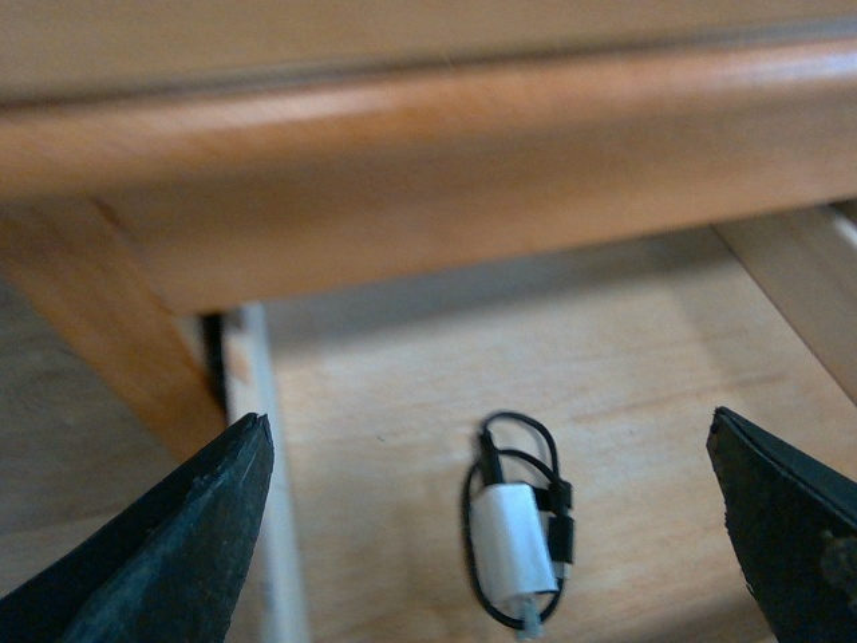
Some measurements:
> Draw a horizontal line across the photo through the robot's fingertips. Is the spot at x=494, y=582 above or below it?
The spot at x=494, y=582 appears below the robot's fingertips in the photo.
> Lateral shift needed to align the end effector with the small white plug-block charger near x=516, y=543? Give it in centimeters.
Close to 2.9 cm to the right.
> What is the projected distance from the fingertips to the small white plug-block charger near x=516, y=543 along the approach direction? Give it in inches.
Approx. 3.1 in.
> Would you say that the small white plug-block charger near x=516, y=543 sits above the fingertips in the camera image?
No.
